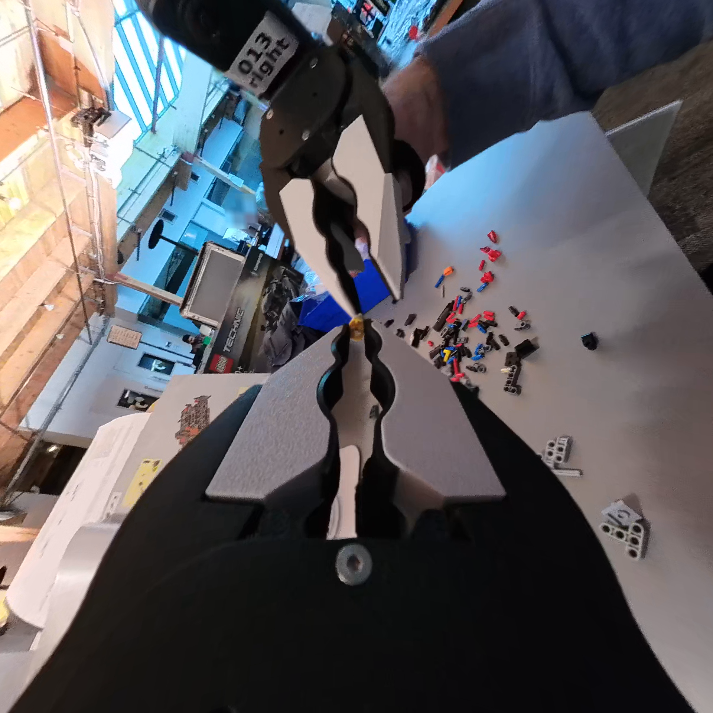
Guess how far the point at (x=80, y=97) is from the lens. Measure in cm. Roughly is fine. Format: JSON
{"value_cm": 354}
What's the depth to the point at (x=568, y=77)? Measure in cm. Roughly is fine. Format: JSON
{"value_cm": 21}
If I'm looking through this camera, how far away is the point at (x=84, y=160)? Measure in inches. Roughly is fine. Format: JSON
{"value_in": 148}
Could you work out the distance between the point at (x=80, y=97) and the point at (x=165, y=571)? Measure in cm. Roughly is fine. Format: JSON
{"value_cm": 567}
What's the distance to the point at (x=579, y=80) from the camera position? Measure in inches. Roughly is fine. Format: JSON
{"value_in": 8}
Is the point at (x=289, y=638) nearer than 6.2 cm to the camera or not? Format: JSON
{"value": true}
